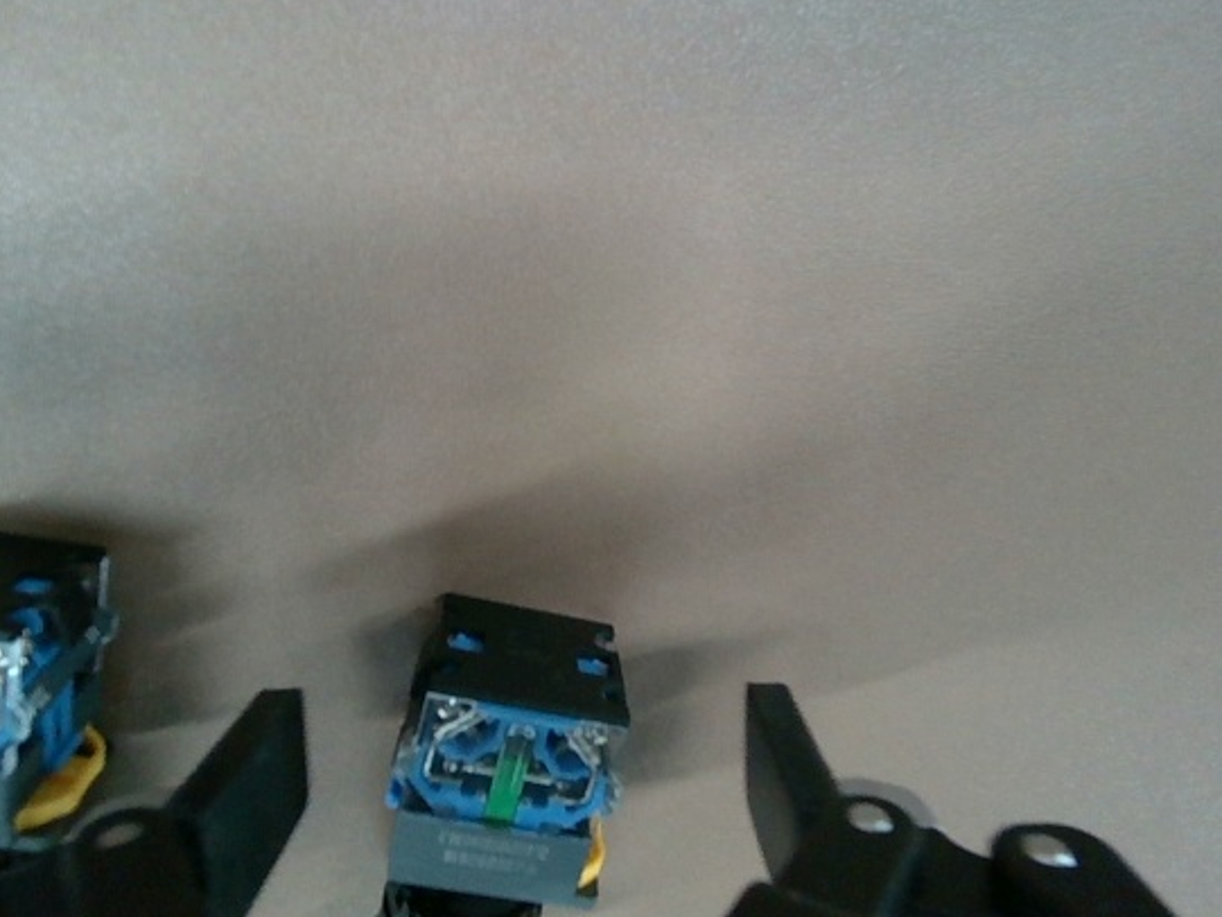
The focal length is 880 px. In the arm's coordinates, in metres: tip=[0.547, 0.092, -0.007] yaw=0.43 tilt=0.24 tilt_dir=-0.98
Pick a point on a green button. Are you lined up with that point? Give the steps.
Green button: pixel (509, 764)
Going straight down, the gripper lands at: (528, 715)
Gap right in the image ≈ -0.002 m
Gap up in the image ≈ 0.008 m, after correcting for the viewing angle (in raw pixels, the point is below the landing spot)
Image right, in the arm's axes = (cos(yaw), sin(yaw)) = (cos(0.43), sin(0.43)) = (0.909, 0.417)
Image up, in the arm's axes = (-sin(yaw), cos(yaw)) = (-0.417, 0.909)
Move = gap right × image right + gap up × image up = -0.002 × (0.909, 0.417) + 0.008 × (-0.417, 0.909) = (-0.005, 0.006) m
Goal = tip + move = (0.547, 0.092) + (-0.005, 0.006) = (0.542, 0.098) m
Length of the move = √((-0.005)² + 0.006²) = 0.008 m
Lined up (within 0.02 m)? 0.008 < 0.02, so yes
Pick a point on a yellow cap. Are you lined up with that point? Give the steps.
Yellow cap: pixel (64, 782)
Going straight down, the gripper lands at: (528, 715)
Gap right in the image ≈ -0.077 m
Gap up in the image ≈ 0.002 m
Image right, in the arm's axes = (cos(yaw), sin(yaw)) = (cos(0.43), sin(0.43)) = (0.909, 0.417)
Image up, in the arm's axes = (-sin(yaw), cos(yaw)) = (-0.417, 0.909)
Move = gap right × image right + gap up × image up = -0.077 × (0.909, 0.417) + 0.002 × (-0.417, 0.909) = (-0.071, -0.030) m
Goal = tip + move = (0.547, 0.092) + (-0.071, -0.030) = (0.476, 0.062) m
Length of the move = √((-0.071)² + (-0.030)²) = 0.077 m
Lined up (within 0.02 m)? 0.077 ≥ 0.02, so no
